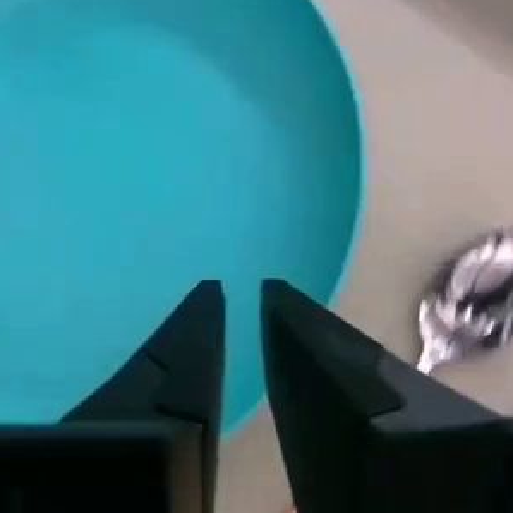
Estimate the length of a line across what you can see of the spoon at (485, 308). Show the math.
Actual size ~ 3.4 cm
Edges: (443, 266), (512, 335)
Size in the image = sqrt((512 - 443)**2 + (335 - 266)**2) = 98 px
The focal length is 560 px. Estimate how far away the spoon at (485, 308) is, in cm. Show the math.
Distance = focal length * actual size / size in the image = 560 * 3.4 / 98 = 19.4 cm
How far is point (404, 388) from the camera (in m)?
0.07
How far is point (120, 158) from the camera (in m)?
0.24
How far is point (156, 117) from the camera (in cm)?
24.6
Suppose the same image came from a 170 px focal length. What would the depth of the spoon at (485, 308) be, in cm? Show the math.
Distance = focal length * actual size / size in the image = 170 * 3.4 / 98 = 5.9 cm
